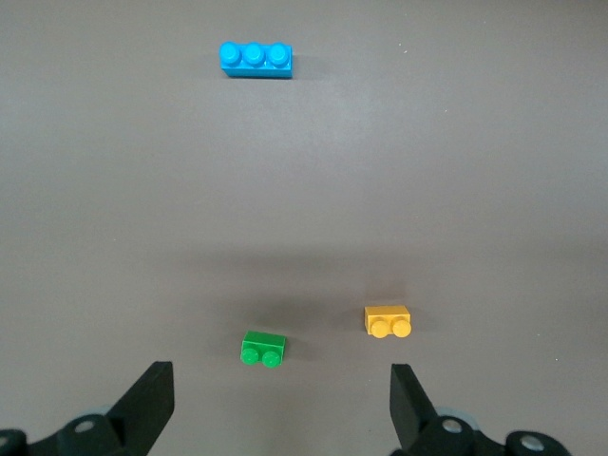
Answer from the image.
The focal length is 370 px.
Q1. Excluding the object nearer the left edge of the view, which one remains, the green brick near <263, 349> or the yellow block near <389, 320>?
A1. The yellow block.

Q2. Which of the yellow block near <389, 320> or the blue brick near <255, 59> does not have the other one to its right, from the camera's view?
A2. The yellow block.

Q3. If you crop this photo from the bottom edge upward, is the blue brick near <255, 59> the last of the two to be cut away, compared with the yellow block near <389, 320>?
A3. Yes.

